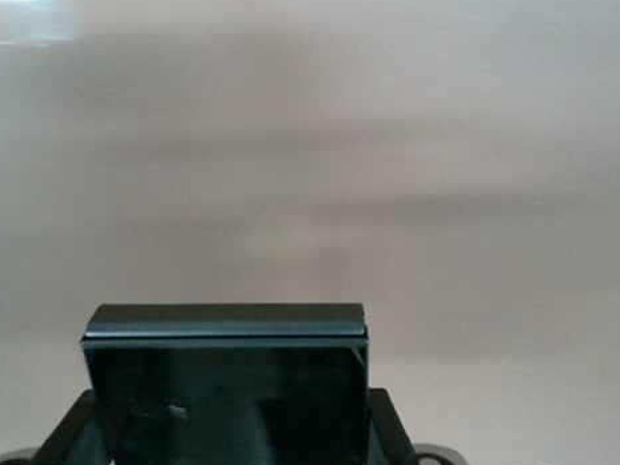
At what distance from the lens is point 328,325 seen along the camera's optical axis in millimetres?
130

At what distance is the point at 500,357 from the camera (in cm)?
27.2

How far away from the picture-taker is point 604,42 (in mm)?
209

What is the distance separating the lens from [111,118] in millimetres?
222

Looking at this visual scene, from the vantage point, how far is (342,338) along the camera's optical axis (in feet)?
0.422

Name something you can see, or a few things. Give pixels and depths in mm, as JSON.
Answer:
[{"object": "black phone", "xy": [226, 412], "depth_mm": 138}]

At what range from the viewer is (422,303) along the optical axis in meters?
0.260

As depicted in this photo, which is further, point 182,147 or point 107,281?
point 107,281

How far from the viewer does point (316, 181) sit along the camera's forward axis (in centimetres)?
23.4

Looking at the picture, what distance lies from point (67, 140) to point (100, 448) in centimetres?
14.1

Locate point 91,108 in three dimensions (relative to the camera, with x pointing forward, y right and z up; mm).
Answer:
(221, -97, 55)

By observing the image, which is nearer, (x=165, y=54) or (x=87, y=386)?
(x=165, y=54)

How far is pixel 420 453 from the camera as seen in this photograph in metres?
0.123

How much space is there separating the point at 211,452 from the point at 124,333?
0.043 meters

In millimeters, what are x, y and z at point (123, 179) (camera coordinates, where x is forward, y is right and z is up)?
(234, -87, 25)

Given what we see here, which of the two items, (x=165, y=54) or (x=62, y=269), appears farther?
(x=62, y=269)

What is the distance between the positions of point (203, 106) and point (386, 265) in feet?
0.369

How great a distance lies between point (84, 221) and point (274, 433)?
15.5 centimetres
